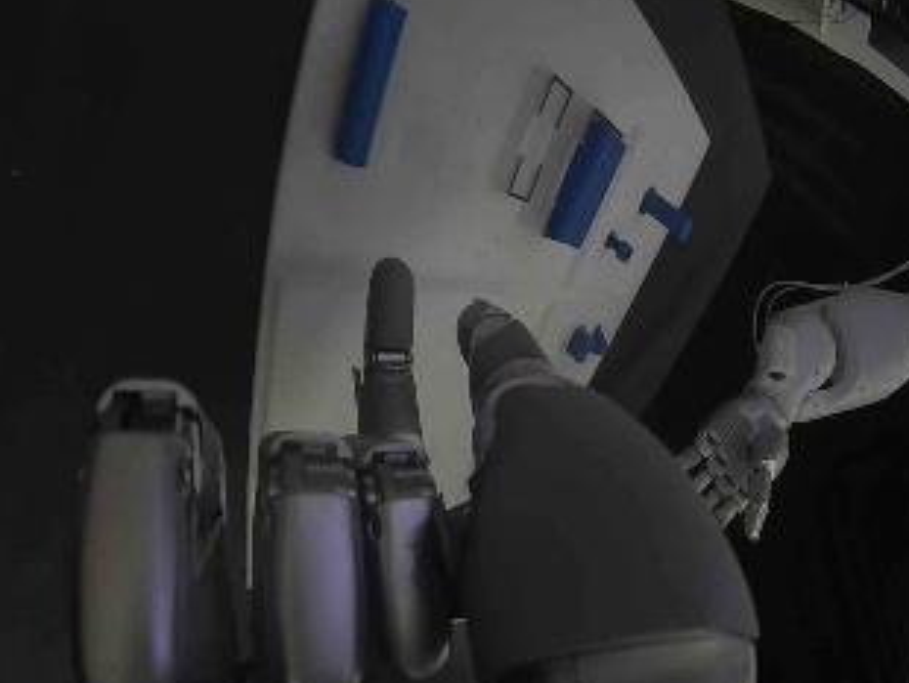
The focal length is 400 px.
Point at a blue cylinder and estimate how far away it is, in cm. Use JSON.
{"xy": [655, 206], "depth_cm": 28.9}
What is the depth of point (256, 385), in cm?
18.8
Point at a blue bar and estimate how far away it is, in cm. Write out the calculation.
Position in the image: (382, 30)
Opposite edges: (346, 161), (390, 0)
Size in the image = sqrt((390 - 346)^2 + (161 - 0)^2) = 167 px
Physical size ≈ 5.1 cm
Depth = focal length * physical size / size in the image = 400 * 5.1 / 167 = 12.2 cm
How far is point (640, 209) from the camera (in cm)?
30.4
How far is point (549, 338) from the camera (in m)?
0.329
